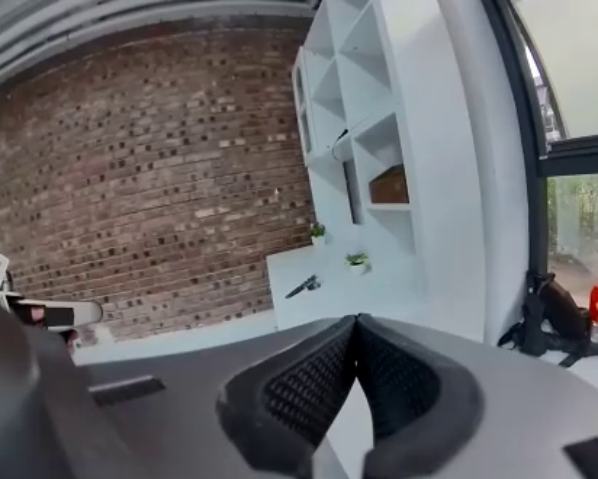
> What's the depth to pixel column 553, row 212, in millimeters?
Approximately 483 millimeters.
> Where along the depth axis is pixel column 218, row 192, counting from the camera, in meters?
Approximately 1.389 meters.
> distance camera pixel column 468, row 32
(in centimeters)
Approximately 36.6 centimeters.
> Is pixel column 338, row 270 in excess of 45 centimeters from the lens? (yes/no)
Yes.
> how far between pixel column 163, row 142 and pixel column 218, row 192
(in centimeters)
Approximately 47.8 centimeters.
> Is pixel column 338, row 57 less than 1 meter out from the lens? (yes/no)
Yes.
